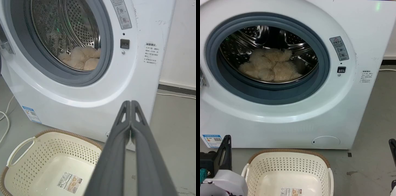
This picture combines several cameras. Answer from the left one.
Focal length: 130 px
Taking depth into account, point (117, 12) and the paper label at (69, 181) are 59.2 centimeters apart.
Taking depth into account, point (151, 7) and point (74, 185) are 61.5 centimeters apart.
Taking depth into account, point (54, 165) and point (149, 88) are 52.0 centimeters apart.
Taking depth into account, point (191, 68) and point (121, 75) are 62.0 centimeters apart.
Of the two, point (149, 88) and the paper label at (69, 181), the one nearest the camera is point (149, 88).
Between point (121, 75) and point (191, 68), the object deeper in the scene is point (191, 68).
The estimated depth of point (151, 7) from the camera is 23.2 centimeters.
